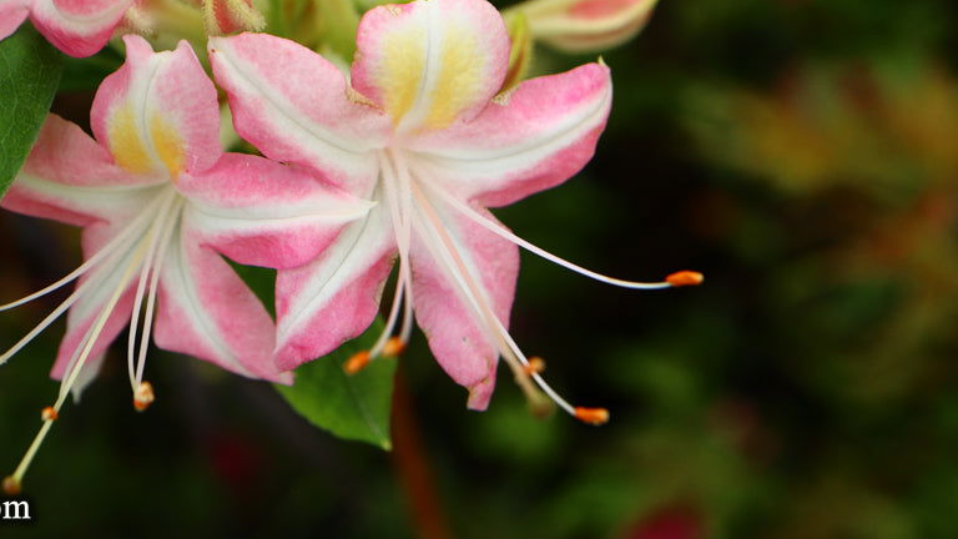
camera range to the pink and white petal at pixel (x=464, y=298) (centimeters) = 18.4
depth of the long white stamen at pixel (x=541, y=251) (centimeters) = 18.2
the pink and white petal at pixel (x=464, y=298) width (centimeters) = 1.1
